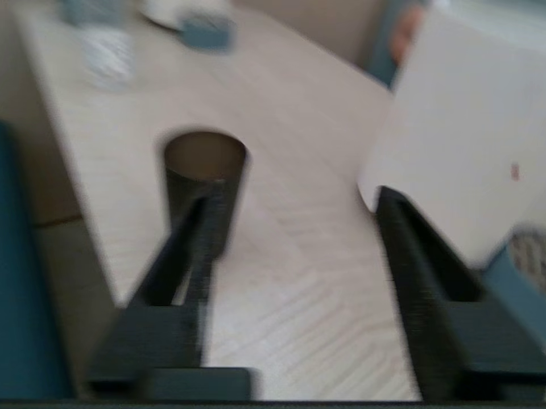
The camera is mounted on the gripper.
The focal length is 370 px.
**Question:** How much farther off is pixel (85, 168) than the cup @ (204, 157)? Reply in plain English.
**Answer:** Roughly 101 millimetres.

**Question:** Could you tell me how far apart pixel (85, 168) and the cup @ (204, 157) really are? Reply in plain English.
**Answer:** Best guess: 195 millimetres.

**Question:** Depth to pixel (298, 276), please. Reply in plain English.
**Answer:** 375 millimetres from the camera.

